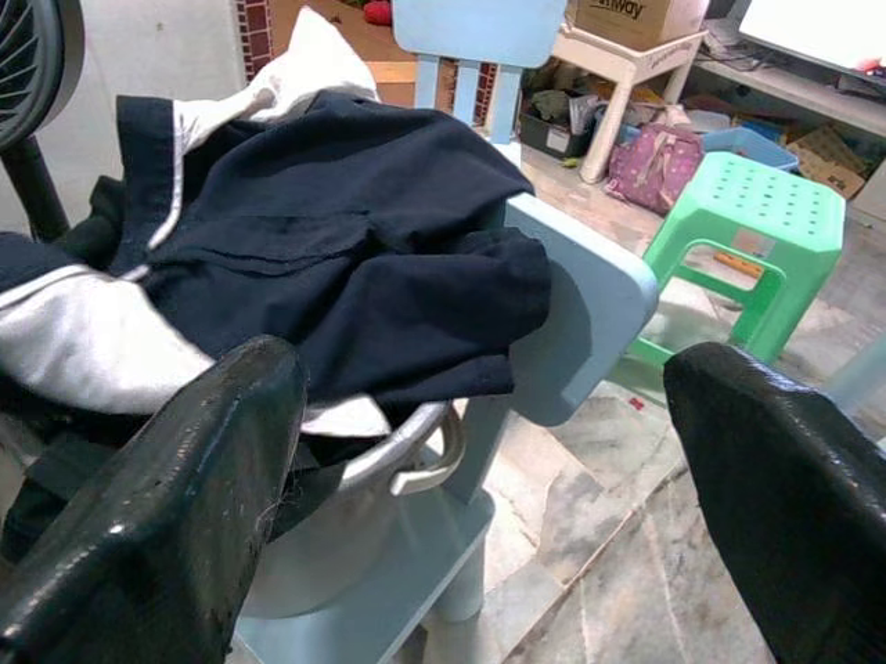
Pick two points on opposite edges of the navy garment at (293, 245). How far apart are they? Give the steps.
True span ≈ 29.7 cm
Opposite edges: (123, 239), (544, 255)
Span in the image = sqrt((544 - 123)^2 + (255 - 239)^2) = 421 px
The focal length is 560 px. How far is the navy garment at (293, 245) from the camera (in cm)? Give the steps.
Depth = focal length * true span / span in the image = 560 * 29.7 / 421 = 39.5 cm
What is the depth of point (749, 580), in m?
0.080
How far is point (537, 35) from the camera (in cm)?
113.3
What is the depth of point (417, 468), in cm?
35.7
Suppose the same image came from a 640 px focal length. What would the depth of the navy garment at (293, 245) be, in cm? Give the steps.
Depth = focal length * true span / span in the image = 640 * 29.7 / 421 = 45.1 cm
